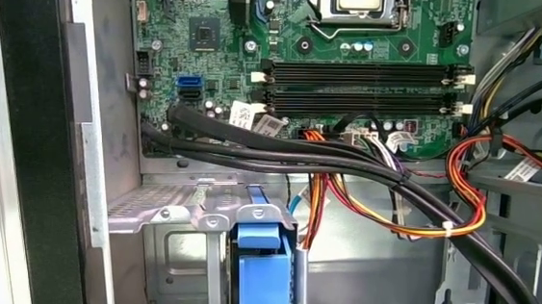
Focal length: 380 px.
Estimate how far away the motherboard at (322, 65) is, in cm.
27.5
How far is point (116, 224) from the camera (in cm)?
15.4
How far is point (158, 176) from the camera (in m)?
0.295
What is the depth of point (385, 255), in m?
0.328
